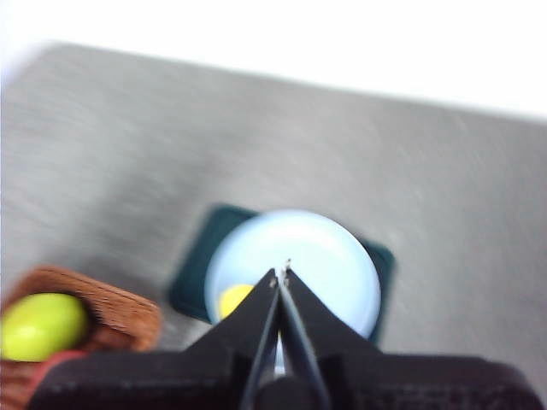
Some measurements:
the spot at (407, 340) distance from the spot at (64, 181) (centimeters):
55.8
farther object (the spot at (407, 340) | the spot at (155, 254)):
spot at (155, 254)
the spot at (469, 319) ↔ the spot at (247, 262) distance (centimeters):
26.8
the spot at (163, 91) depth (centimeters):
71.9
